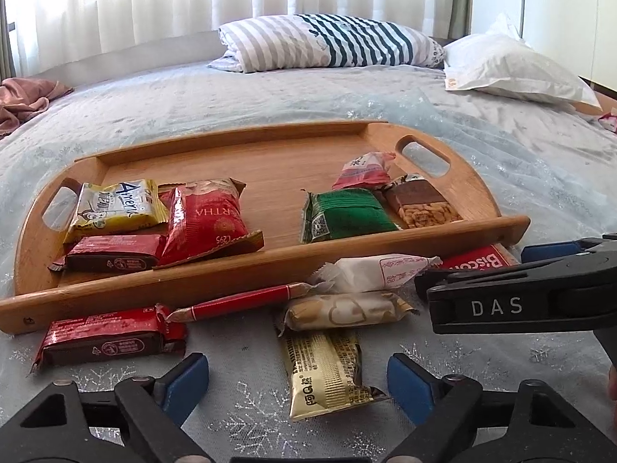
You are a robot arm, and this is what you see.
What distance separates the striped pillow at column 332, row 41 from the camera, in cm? Maybe 108.9 centimetres.
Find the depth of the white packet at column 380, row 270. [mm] Approximately 175 millimetres.
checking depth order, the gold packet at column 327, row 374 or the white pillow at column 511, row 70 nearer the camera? The gold packet is the nearer one.
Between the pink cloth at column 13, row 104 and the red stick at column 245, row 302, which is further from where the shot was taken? The pink cloth is further away.
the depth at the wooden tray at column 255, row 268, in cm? I'd say 18.8 centimetres.
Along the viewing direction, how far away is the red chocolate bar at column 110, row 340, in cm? It's roughly 15.6 centimetres from the lens.
